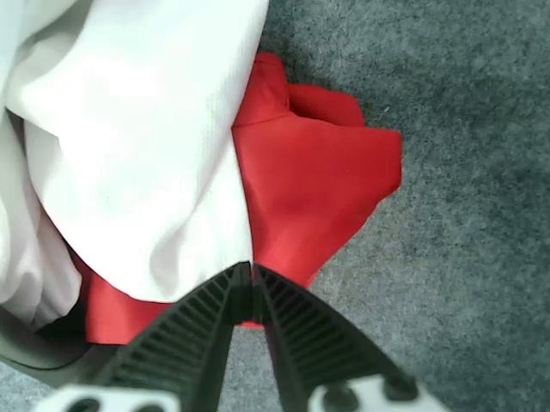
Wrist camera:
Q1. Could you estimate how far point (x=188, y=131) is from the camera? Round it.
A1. approximately 13 centimeters

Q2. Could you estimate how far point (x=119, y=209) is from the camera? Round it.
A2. approximately 13 centimeters

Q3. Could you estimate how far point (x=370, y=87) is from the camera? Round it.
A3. approximately 18 centimeters

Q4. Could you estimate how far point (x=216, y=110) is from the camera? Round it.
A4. approximately 14 centimeters

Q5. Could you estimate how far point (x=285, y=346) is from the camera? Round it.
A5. approximately 9 centimeters

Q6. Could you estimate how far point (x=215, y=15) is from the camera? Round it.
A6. approximately 13 centimeters

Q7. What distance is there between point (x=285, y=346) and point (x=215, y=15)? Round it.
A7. approximately 11 centimeters

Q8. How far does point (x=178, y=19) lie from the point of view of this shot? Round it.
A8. approximately 13 centimeters

